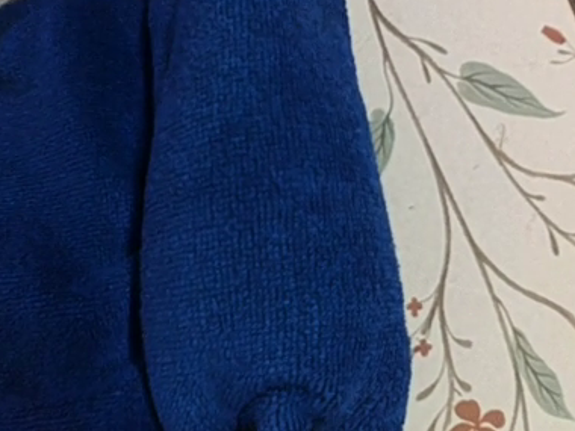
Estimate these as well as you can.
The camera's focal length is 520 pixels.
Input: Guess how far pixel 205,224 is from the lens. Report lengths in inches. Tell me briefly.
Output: The distance from the camera to pixel 205,224 is 3.4 inches.
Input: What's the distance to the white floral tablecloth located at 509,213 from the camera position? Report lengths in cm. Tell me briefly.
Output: The white floral tablecloth located at 509,213 lies at roughly 12.9 centimeters from the camera.
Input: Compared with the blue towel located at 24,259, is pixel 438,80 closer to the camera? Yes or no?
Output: no
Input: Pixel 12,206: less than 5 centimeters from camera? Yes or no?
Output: no
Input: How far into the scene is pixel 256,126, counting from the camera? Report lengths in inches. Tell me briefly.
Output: From the viewpoint of this photo, pixel 256,126 is 3.5 inches away.
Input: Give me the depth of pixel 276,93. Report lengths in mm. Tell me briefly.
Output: Pixel 276,93 has a depth from the camera of 90 millimeters.
